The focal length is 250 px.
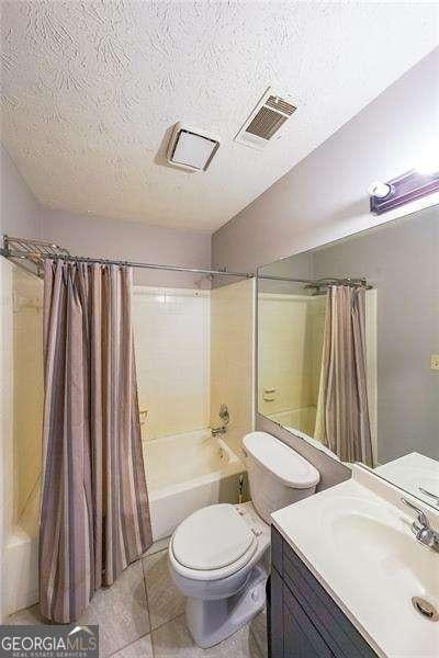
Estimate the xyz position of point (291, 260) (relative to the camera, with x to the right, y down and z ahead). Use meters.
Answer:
(0.42, -0.40, 1.44)

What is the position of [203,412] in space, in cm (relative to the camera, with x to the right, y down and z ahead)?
(-16, 82, 242)

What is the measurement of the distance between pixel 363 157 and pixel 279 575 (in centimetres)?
162

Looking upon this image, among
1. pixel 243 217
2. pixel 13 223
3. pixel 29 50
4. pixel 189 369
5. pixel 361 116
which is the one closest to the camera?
pixel 29 50

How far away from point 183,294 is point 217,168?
1143 millimetres

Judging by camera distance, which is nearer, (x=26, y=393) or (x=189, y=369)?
(x=26, y=393)

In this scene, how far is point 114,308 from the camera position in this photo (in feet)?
4.49

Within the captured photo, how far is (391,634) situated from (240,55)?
1.62 m

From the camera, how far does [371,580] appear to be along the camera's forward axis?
657 millimetres

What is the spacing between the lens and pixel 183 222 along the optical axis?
2.14m

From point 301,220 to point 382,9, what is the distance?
73 centimetres

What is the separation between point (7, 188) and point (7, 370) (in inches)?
36.1

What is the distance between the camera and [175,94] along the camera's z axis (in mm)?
956

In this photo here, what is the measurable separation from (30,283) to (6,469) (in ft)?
3.35

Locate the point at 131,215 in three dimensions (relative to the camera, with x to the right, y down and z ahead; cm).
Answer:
(-72, -93, 202)

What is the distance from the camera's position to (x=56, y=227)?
192cm

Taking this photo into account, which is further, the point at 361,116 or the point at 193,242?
the point at 193,242

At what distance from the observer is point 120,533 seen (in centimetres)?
137

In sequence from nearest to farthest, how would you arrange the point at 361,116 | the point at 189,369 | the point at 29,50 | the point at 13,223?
the point at 29,50 < the point at 361,116 < the point at 13,223 < the point at 189,369

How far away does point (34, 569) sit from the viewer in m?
1.25

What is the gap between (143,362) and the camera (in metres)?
2.18

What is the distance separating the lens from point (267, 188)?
1612 mm
